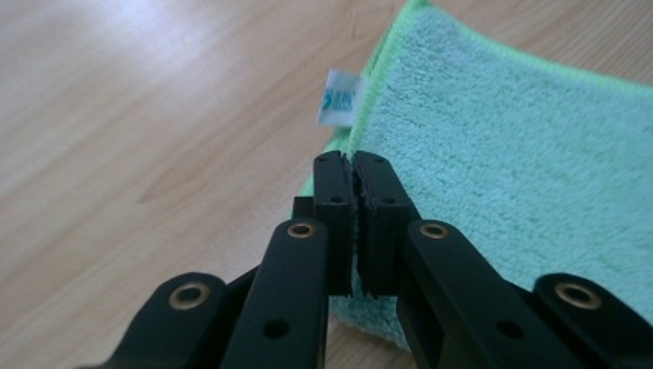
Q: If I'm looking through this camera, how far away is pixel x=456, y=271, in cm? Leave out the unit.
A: 6.4
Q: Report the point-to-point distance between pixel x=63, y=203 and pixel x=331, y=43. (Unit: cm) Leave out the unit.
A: 14.1
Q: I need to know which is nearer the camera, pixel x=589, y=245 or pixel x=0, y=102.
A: pixel x=589, y=245
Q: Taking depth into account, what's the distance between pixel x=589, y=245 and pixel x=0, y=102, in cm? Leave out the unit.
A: 25.9
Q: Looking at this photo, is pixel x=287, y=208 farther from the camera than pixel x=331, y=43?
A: no
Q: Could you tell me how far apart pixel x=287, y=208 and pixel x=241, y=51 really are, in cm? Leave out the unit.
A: 9.1
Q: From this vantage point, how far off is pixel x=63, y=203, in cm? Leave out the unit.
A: 13.8
